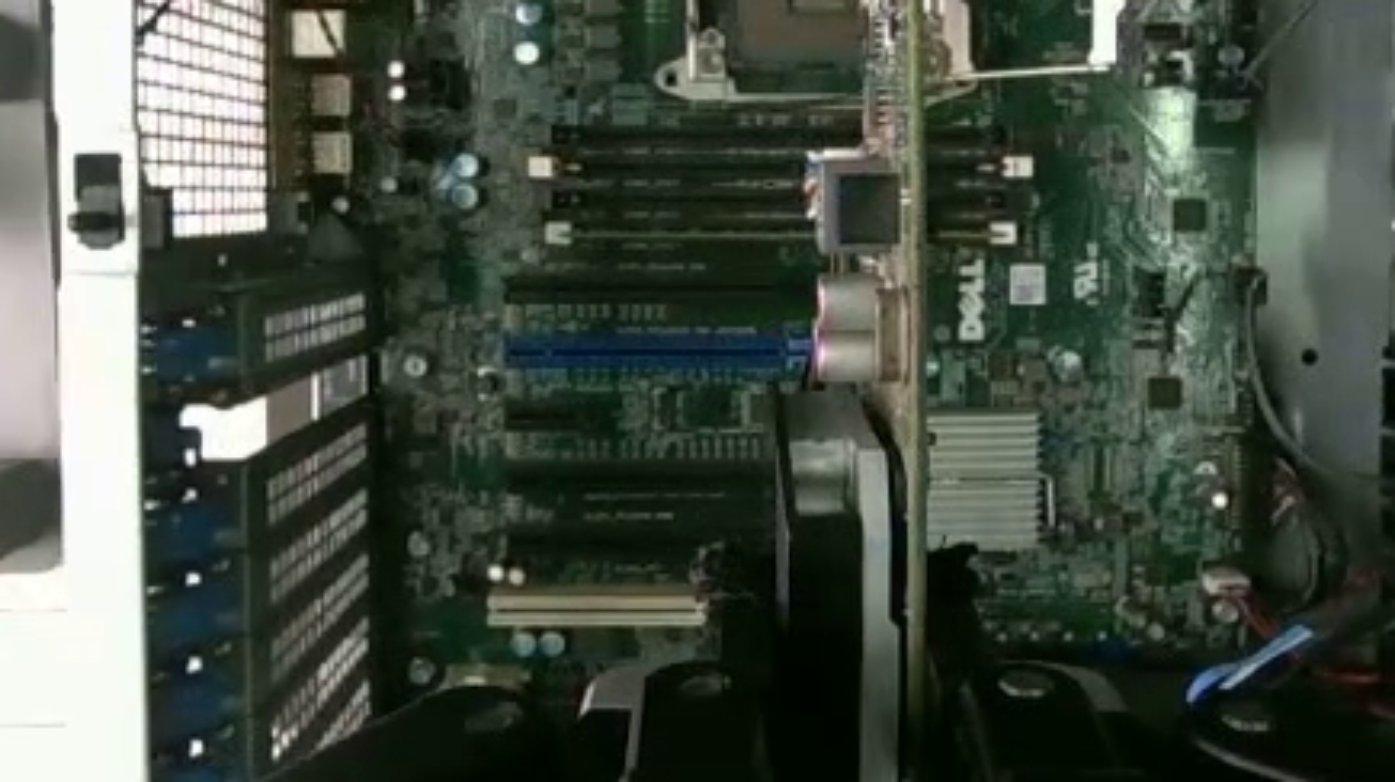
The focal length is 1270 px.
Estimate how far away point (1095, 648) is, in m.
0.41
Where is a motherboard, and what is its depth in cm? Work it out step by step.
Pixel: (540, 123)
Endpoints: (325, 210), (1251, 182)
Size in the image = √((1251 - 325)² + (210 - 182)²) = 926 px
True size ≈ 29.6 cm
Distance = focal length · true size / size in the image = 1270 · 29.6 / 926 = 40.6 cm
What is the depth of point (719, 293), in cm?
40.5
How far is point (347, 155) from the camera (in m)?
0.39
